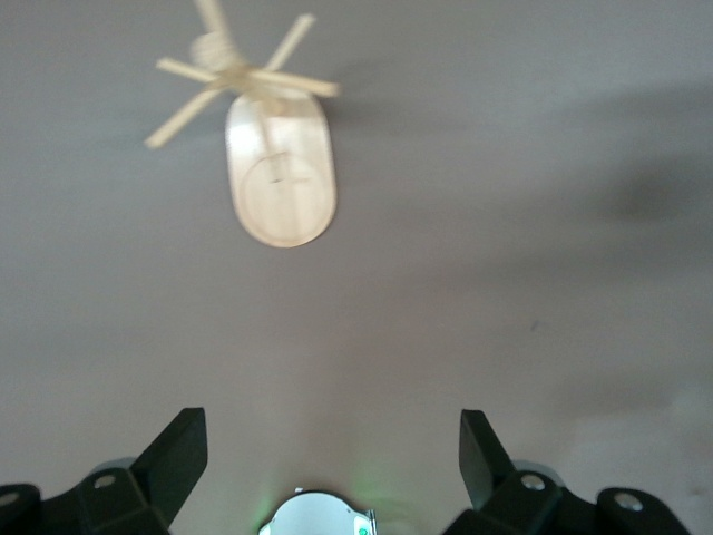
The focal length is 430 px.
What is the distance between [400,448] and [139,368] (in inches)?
17.06

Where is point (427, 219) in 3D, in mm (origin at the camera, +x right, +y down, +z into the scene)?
(97, -77, 623)

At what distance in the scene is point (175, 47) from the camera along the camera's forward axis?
554 millimetres

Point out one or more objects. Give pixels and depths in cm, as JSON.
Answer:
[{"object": "table", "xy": [331, 446], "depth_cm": 70.6}]

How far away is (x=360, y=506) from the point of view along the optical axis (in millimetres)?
737

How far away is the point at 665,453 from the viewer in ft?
2.431

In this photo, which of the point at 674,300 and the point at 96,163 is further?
the point at 674,300

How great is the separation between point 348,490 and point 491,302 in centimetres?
39.9

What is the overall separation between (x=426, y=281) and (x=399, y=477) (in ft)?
1.132

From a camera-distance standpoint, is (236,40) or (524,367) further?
(524,367)

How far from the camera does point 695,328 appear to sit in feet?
2.251

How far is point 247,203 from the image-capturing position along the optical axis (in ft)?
1.962

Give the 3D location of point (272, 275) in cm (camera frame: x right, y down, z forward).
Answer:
(-12.8, 0.5, 63.2)

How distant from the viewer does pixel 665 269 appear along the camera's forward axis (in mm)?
660

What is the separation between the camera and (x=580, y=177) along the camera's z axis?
2.034ft

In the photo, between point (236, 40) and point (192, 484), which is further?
point (236, 40)

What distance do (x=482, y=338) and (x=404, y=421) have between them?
186 mm

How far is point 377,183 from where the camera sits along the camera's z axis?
60.8cm
